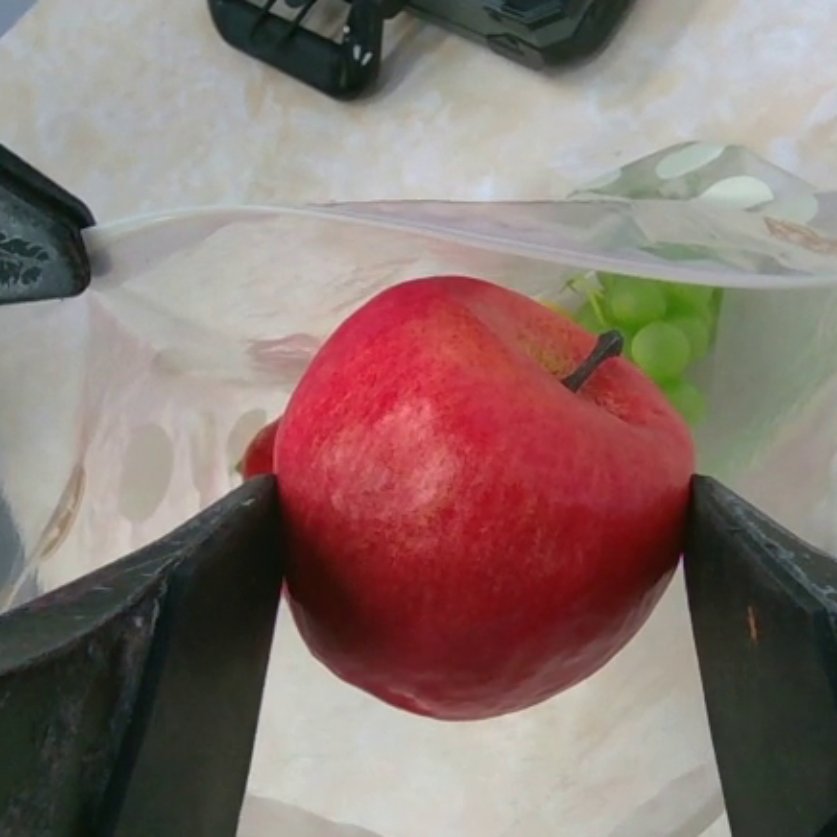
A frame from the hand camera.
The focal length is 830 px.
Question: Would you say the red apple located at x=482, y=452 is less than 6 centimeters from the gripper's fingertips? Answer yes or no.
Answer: yes

